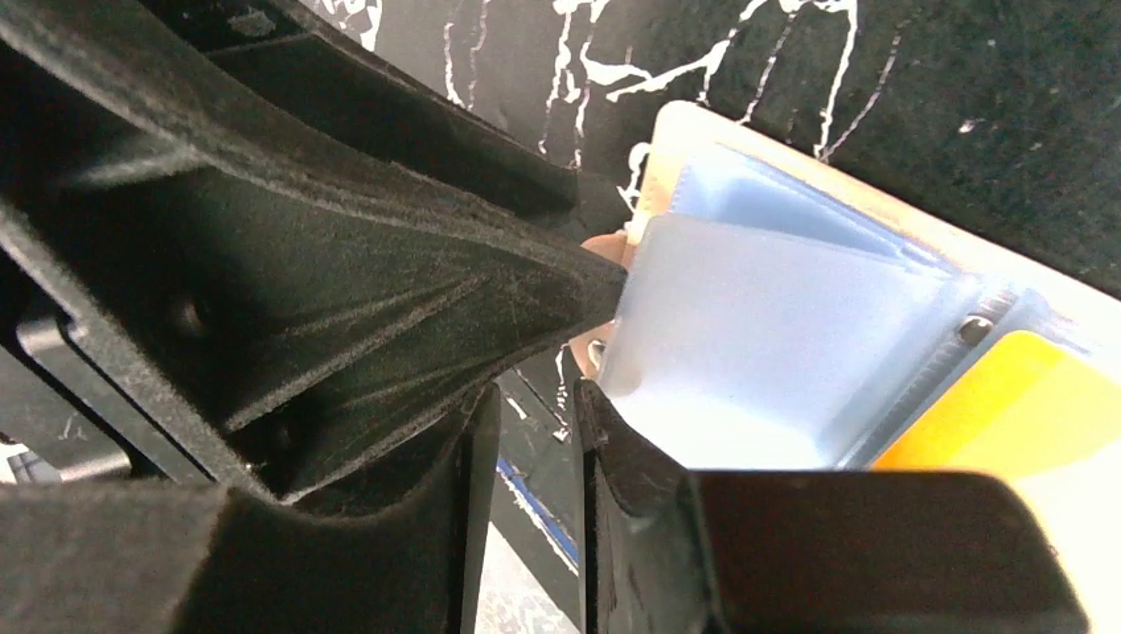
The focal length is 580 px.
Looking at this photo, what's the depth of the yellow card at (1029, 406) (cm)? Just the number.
10.4

